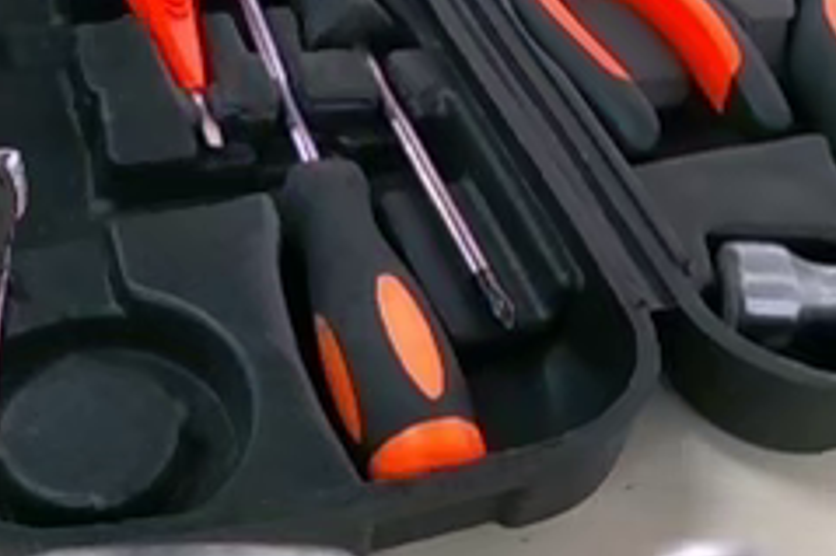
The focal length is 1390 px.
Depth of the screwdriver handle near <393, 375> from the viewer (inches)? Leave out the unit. 10.0
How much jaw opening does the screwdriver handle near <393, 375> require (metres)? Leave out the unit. 0.023
